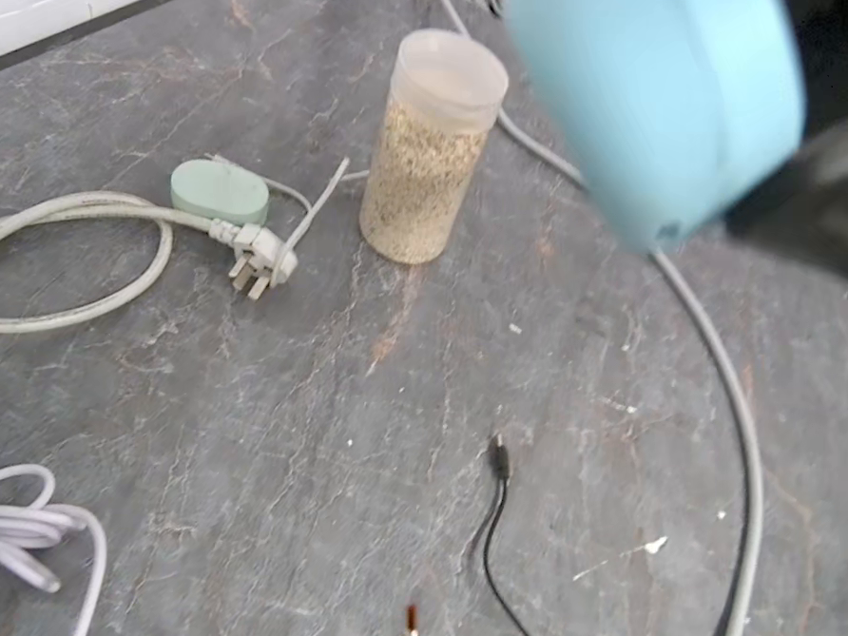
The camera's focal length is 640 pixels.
I'm curious how wide the grain jar at 434,152 is. Measure in cm.
Answer: 6.1 centimeters or so.
Depth of the grain jar at 434,152 from the viewer? Measure in cm.
Answer: The camera is 37.2 centimeters from the grain jar at 434,152.
